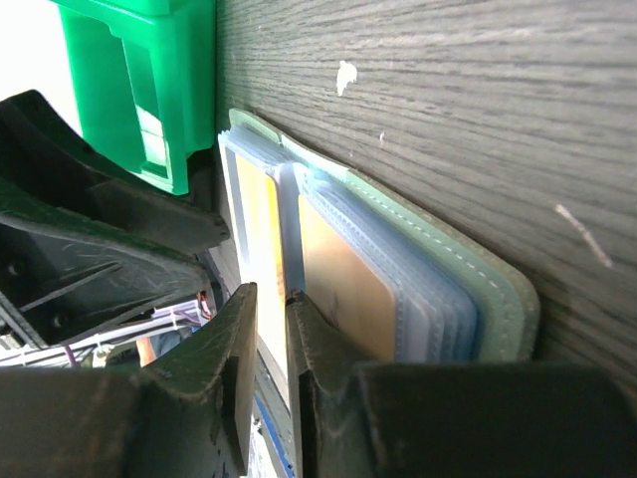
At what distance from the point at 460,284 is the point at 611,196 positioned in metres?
0.028

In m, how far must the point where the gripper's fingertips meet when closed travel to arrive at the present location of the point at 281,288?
0.005

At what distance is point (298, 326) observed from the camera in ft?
0.345

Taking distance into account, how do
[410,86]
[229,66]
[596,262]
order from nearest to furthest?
[596,262] < [410,86] < [229,66]

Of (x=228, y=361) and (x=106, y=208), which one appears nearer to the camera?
(x=228, y=361)

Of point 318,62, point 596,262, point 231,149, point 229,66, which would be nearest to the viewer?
point 596,262

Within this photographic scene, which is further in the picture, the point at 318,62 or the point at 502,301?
the point at 318,62

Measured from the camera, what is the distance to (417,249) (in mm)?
85

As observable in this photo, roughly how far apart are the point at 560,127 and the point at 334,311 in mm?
70

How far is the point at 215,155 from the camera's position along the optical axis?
0.905 ft

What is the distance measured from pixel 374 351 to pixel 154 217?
0.149 metres

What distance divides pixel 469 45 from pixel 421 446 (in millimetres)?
58

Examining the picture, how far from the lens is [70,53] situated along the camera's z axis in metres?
0.287

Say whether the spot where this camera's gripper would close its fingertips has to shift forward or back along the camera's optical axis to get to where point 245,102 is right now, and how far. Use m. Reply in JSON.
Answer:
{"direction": "forward", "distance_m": 0.038}

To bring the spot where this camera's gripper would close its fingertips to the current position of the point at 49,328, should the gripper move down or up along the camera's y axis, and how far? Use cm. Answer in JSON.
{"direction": "down", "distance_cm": 2.0}

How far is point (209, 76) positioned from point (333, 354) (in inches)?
7.22

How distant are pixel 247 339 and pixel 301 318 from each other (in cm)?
1.6

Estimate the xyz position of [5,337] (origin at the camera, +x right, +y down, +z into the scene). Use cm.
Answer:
(-14.1, 4.4, 17.9)

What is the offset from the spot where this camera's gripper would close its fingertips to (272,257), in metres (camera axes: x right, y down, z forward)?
(0.001, -0.014, 0.001)

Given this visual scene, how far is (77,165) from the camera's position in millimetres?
196

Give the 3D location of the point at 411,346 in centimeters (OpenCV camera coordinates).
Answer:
(1.6, 1.9, 7.8)

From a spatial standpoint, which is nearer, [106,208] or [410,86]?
[410,86]

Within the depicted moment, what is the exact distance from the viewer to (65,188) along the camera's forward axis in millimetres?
203

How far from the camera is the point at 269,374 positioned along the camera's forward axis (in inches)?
10.76

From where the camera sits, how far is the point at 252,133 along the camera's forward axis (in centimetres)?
17.0

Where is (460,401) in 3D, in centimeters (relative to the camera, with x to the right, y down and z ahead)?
(1.1, 1.2, 3.3)

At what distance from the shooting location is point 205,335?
0.315 feet
